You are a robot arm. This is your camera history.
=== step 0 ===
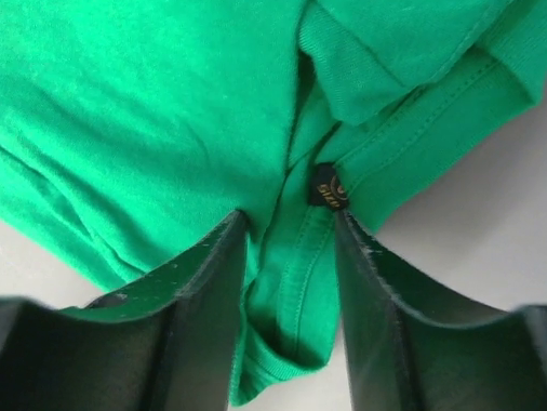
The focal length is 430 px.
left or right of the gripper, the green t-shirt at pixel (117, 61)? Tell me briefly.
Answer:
Going by the photo, left.
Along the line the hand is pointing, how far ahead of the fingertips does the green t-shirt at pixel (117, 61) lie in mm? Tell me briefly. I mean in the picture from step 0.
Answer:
40mm or so.
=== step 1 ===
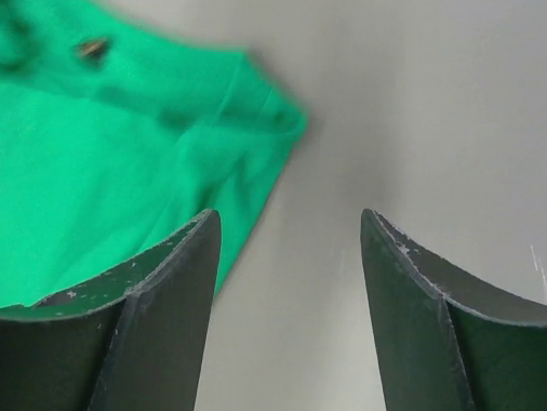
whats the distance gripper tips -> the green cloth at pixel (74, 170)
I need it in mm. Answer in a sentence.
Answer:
I estimate 131mm.
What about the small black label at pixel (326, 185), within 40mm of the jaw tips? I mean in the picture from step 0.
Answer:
yes
